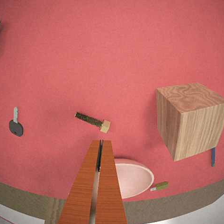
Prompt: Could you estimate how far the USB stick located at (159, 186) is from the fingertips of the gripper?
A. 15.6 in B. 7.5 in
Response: B.

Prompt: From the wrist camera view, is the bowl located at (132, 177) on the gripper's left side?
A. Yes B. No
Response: B.

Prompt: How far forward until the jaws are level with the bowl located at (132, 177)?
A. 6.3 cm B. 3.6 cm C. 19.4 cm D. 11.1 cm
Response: B.

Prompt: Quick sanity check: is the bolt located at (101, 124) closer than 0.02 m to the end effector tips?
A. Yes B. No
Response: B.

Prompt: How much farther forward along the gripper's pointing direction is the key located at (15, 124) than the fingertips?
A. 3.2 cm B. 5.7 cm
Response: A.

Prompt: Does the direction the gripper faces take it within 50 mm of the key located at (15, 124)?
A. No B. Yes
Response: A.

